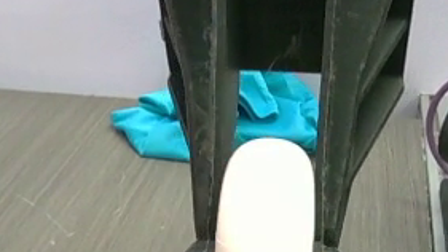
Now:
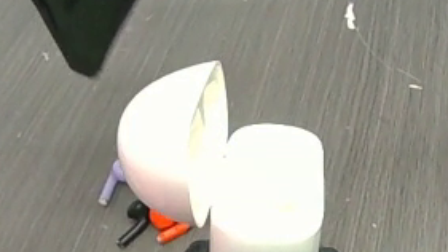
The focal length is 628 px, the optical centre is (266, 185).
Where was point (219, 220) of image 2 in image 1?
moved
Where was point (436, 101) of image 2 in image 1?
out of view
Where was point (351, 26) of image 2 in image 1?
out of view
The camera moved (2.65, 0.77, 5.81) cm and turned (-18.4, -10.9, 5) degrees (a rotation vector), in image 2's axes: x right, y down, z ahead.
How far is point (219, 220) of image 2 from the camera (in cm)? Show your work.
Match in image 1: it moved, so can't triangulate
Depth ~ 10.9 cm
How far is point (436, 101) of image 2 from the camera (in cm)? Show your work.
Match in image 1: out of view, so can't triangulate
Depth ~ 39.3 cm
